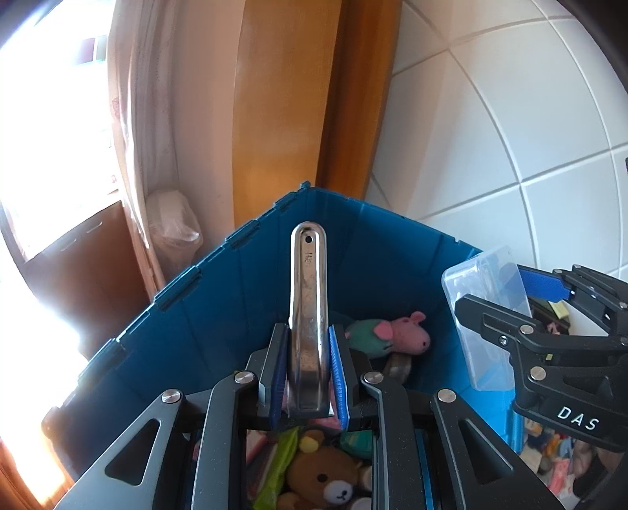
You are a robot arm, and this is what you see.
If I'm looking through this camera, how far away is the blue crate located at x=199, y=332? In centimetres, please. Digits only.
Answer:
26.2
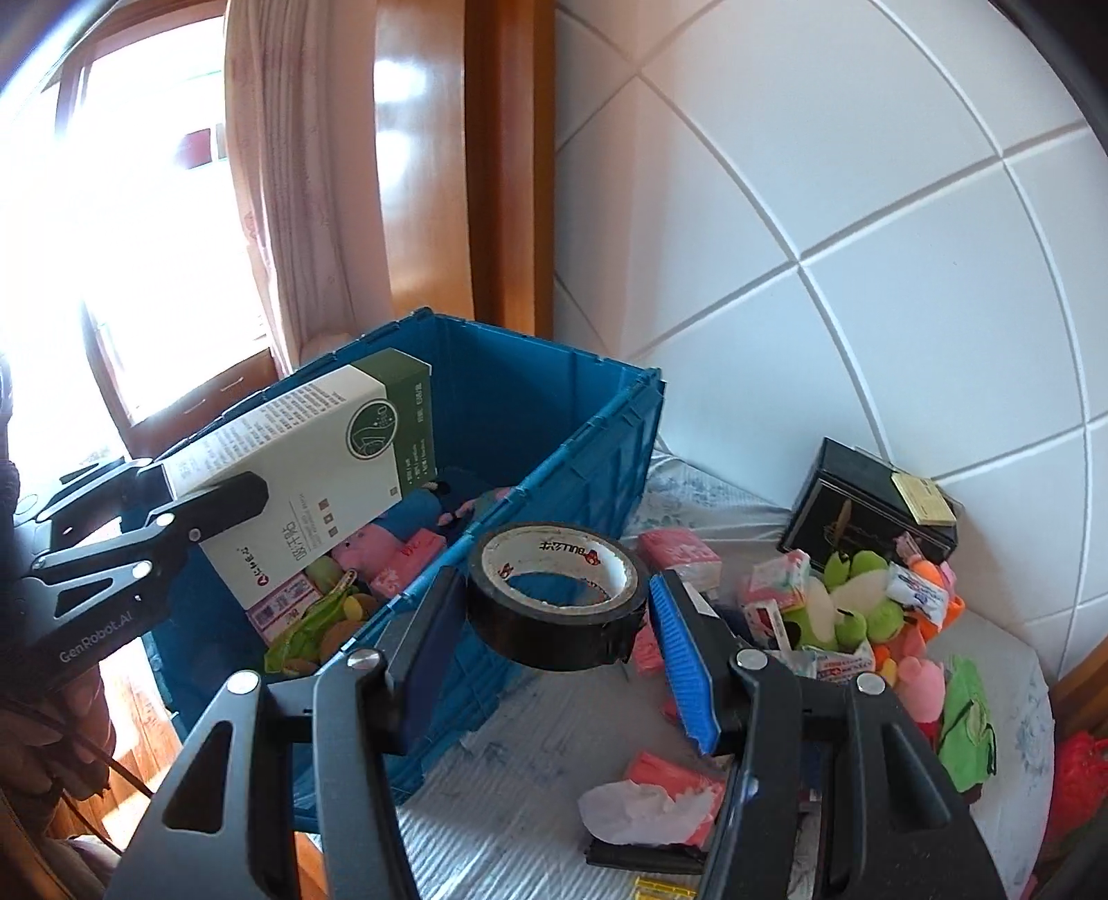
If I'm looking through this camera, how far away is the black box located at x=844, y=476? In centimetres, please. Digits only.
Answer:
52.9
